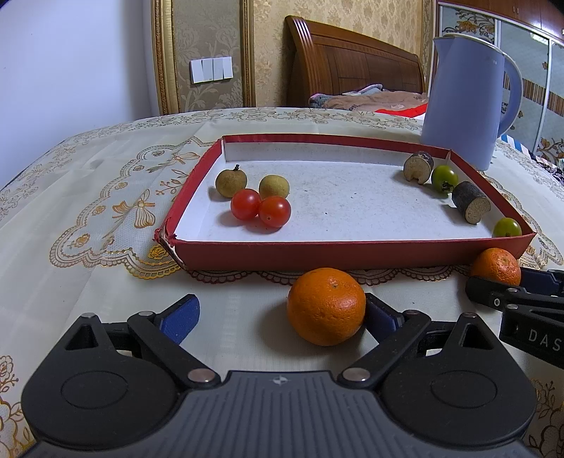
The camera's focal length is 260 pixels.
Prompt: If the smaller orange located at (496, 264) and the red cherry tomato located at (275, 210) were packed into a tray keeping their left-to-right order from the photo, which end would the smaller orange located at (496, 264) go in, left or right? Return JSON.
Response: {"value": "right"}

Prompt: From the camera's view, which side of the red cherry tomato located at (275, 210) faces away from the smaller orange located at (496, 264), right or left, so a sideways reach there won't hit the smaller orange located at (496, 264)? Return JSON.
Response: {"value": "left"}

